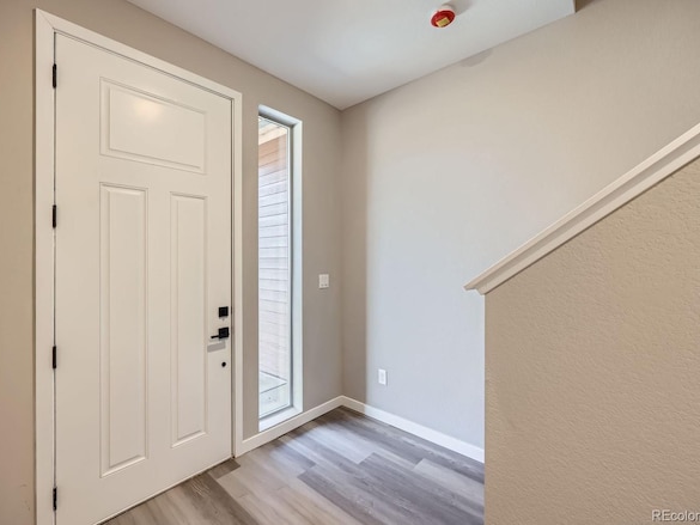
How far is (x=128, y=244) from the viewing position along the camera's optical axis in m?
1.64

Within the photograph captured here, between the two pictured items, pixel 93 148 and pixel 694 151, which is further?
pixel 93 148

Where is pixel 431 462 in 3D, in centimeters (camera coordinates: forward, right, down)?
(207, 53, 129)

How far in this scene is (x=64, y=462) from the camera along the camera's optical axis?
56.7 inches

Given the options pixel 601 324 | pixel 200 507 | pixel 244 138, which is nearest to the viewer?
pixel 601 324

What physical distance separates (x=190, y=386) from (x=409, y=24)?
244cm

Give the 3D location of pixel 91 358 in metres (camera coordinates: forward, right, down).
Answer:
(1.52, -1.25, 0.46)

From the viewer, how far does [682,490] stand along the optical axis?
2.40 feet

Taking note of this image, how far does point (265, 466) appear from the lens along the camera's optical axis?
2.00m

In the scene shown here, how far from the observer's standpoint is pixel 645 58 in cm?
158

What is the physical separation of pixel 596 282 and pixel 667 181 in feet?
0.89

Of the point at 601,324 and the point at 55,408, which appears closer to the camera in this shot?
the point at 601,324

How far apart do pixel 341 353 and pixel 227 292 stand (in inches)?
49.6

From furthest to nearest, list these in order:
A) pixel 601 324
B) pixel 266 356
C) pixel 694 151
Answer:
pixel 266 356, pixel 601 324, pixel 694 151

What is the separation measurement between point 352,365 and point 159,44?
2.59 metres

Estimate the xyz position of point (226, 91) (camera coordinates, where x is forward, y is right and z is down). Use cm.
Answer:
(202, -79, -109)

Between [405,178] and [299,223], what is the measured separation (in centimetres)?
89

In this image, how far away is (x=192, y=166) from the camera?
1861 millimetres

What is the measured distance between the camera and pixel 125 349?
163cm

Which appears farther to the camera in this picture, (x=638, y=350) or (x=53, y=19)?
(x=53, y=19)

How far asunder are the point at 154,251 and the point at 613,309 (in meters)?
1.96

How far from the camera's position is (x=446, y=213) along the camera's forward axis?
7.32 feet

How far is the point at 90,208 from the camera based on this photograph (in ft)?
4.97
